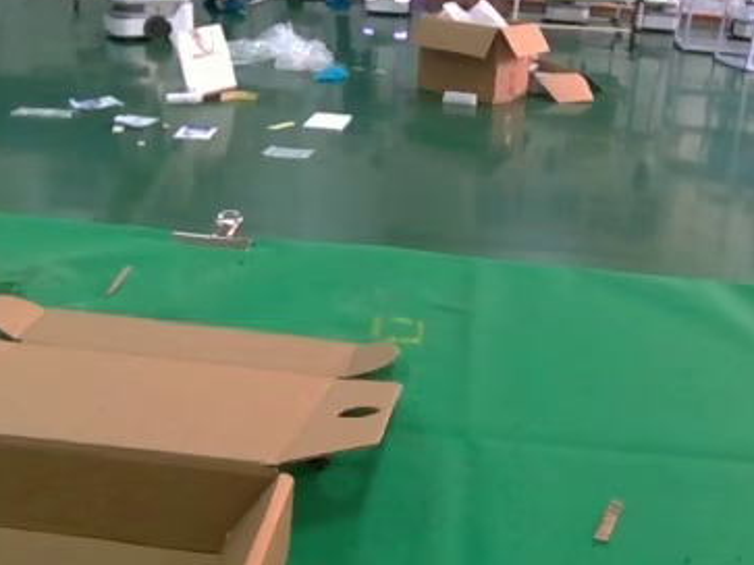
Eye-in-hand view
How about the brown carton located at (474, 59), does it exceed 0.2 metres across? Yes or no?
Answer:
yes
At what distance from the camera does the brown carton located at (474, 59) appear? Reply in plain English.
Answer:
Estimated at 4.13 metres.
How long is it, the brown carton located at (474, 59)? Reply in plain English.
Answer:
It's about 0.58 metres long.
